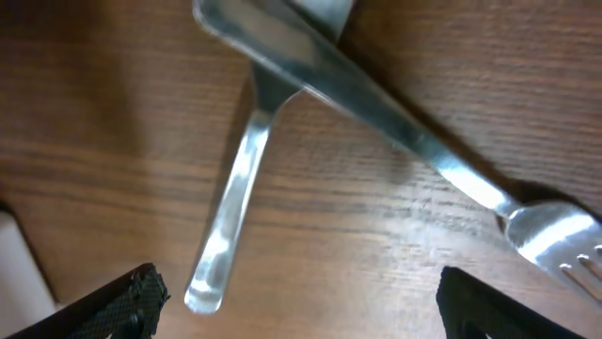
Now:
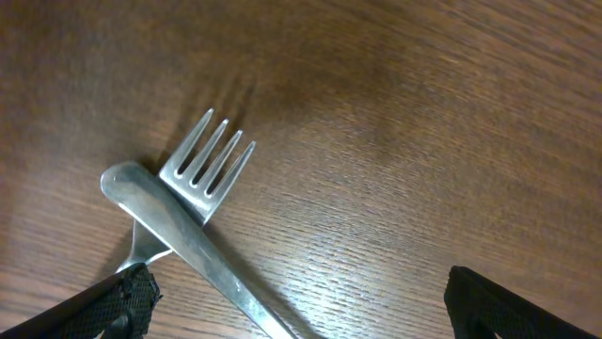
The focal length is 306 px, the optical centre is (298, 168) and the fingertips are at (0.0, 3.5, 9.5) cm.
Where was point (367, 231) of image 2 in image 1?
out of view
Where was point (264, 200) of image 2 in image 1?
out of view
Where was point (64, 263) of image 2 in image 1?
[191, 137]
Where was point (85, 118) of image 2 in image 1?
out of view
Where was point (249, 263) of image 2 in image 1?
[406, 90]
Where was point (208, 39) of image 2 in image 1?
out of view
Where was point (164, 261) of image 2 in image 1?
[294, 111]
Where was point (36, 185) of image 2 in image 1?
[132, 47]
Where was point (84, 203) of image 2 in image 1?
[188, 57]
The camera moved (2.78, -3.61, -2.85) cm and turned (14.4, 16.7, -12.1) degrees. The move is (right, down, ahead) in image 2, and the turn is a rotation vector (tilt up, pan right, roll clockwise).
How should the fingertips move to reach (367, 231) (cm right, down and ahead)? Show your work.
Match in image 1: out of view, so can't triangulate
Depth by eye: about 13.5 cm
Right of the camera = (x - centre x) * depth / focal length = (367 - 298) * 13.5 / 306 = 3.0 cm
Down from the camera = (y - centre y) * depth / focal length = (231 - 168) * 13.5 / 306 = 2.8 cm
From the fingertips = (right, down, depth) - fingertips = (3.0, 2.8, 13.5) - (0.0, 3.5, 9.5) = (3.0, -0.7, 4.0) cm
Between the fingers? no
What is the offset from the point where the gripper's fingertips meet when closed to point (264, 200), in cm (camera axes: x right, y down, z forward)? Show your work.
Match in image 1: out of view, so can't triangulate
Depth by eye: about 12.7 cm
Right of the camera = (x - centre x) * depth / focal length = (264 - 298) * 12.7 / 306 = -1.4 cm
Down from the camera = (y - centre y) * depth / focal length = (200 - 168) * 12.7 / 306 = 1.3 cm
From the fingertips = (right, down, depth) - fingertips = (-1.4, 1.3, 12.7) - (0.0, 3.5, 9.5) = (-1.4, -2.2, 3.2) cm
Between the fingers? no
